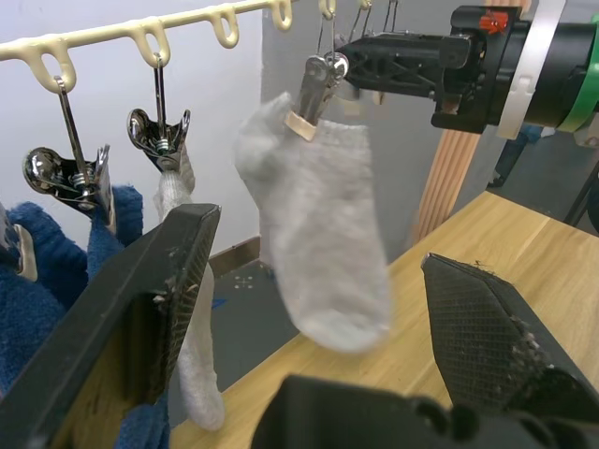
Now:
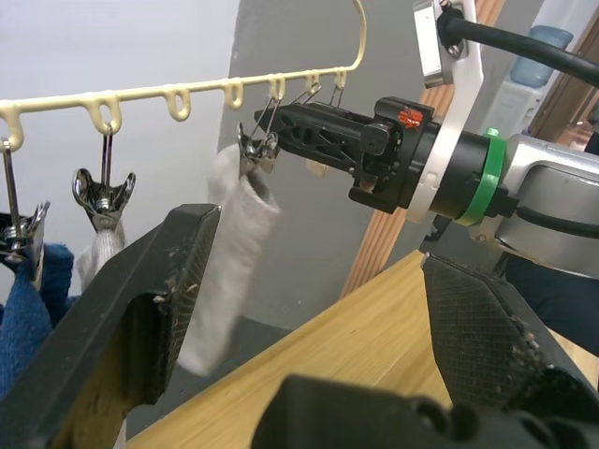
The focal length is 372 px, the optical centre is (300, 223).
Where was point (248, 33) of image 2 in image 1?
out of view
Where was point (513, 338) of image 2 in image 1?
on the gripper
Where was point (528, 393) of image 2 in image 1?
on the gripper
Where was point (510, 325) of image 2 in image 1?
on the gripper
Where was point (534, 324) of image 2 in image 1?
on the gripper
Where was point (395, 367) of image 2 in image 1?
hidden
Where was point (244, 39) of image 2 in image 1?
out of view
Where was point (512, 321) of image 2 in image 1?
on the gripper
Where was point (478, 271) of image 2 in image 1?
on the gripper
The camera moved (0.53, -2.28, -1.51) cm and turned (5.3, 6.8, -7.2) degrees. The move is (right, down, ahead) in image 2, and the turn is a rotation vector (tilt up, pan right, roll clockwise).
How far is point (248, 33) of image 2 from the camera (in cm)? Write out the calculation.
Same point in image 1: out of view, so can't triangulate
Depth by eye ≈ 81.4 cm
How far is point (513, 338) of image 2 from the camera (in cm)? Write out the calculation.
Same point in image 1: it moves with the camera, so can't triangulate
Depth by eye ≈ 6.6 cm
